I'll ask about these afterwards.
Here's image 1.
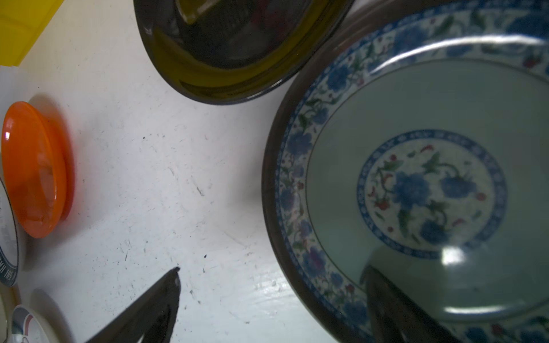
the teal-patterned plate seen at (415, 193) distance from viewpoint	85 millimeters
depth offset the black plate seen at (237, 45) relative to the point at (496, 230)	42 millimeters
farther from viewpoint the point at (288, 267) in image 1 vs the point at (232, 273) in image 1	the point at (232, 273) in image 1
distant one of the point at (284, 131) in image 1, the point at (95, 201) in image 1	the point at (95, 201) in image 1
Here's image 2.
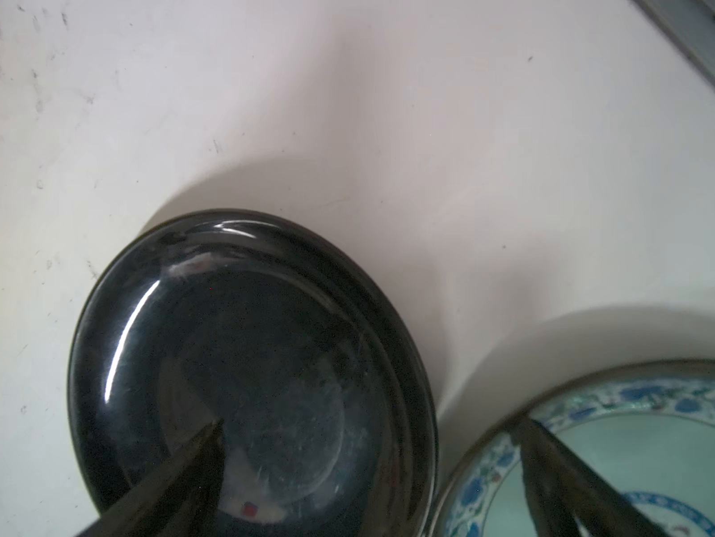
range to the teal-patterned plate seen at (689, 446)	89 millimeters
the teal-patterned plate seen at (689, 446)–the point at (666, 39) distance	117 millimeters
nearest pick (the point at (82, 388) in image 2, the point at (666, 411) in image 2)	the point at (666, 411) in image 2
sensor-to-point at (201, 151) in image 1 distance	140 millimeters
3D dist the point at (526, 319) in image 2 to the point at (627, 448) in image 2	48 millimeters
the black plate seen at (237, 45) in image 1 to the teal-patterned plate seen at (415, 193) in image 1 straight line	121 millimeters
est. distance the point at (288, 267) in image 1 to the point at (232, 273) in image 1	57 millimeters
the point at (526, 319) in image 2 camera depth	102 millimeters
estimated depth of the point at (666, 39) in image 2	86 millimeters
